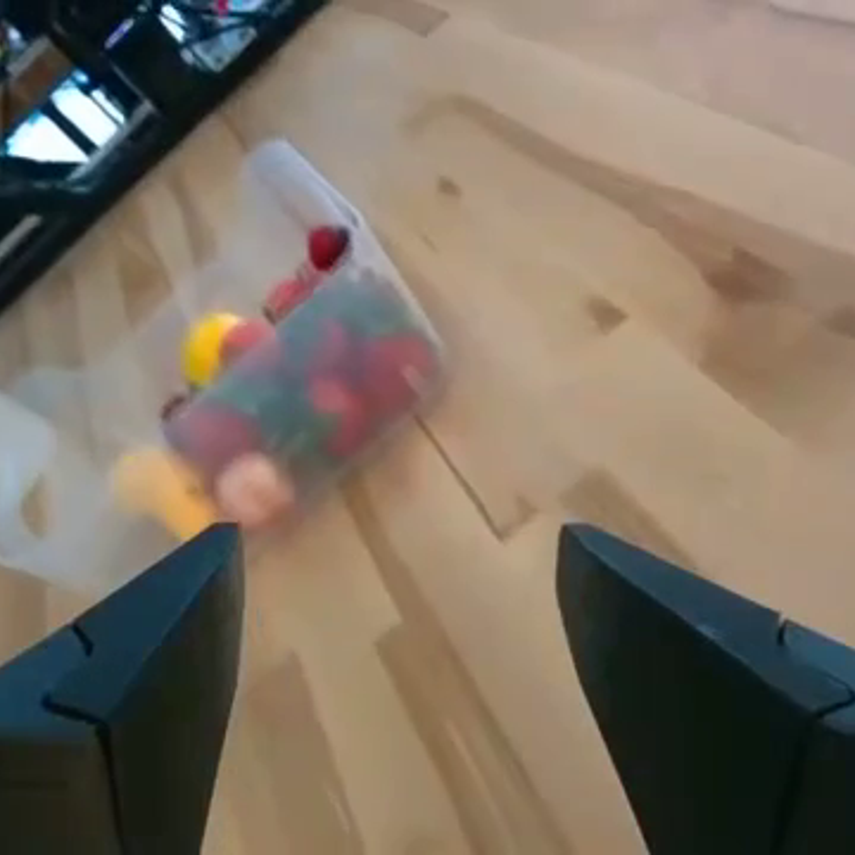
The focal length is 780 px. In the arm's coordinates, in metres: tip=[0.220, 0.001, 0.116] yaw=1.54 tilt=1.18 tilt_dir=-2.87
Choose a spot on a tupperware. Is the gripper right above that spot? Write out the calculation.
Tupperware: pixel (302, 357)
Spot straight below the gripper: (706, 784)
Gap right in the image ~ -0.089 m
Gap up in the image ~ 0.154 m
Image right, in the arm's axes = (cos(yaw), sin(yaw)) = (cos(1.54), sin(1.54)) = (0.031, 1.000)
Image up, in the arm's axes = (-sin(yaw), cos(yaw)) = (-1.000, 0.031)
Move = gap right * image right + gap up * image up = -0.089 * (0.031, 1.000) + 0.154 * (-1.000, 0.031) = (-0.157, -0.084) m
Goal = tip + move = (0.220, 0.001) + (-0.157, -0.084) = (0.063, -0.083) m
Length of the move = sqrt((-0.157)**2 + (-0.084)**2) = 0.178 m
Lined up (within 0.02 m)? 0.178 >= 0.02, so no
